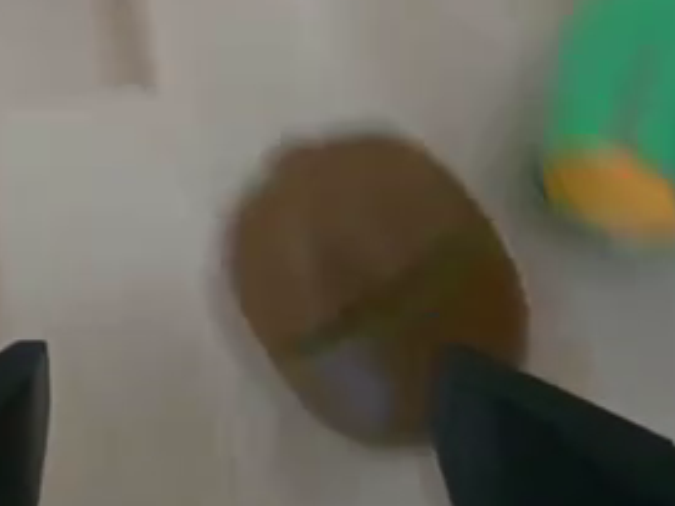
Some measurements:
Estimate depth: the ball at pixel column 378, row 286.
Roughly 167 millimeters from the viewpoint.

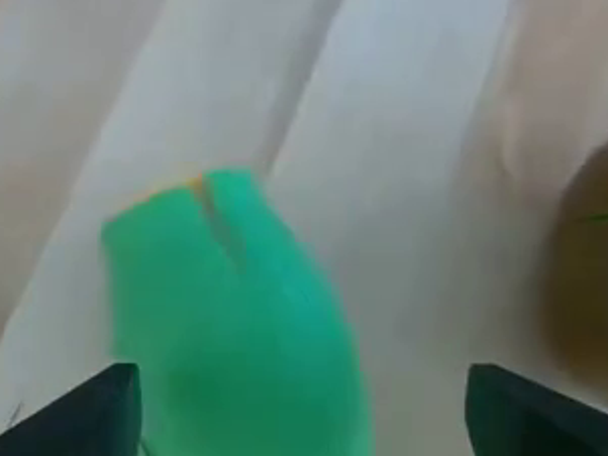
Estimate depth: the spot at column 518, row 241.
Roughly 169 millimeters from the viewpoint.

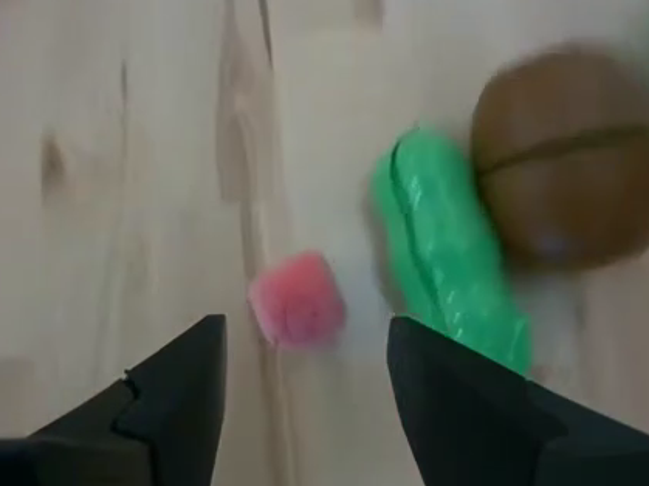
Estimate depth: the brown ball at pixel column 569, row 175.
Roughly 153 millimeters from the viewpoint.

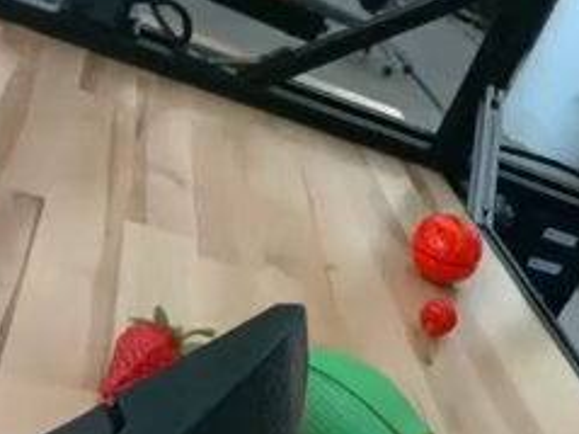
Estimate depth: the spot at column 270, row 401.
Roughly 90 millimeters from the viewpoint.

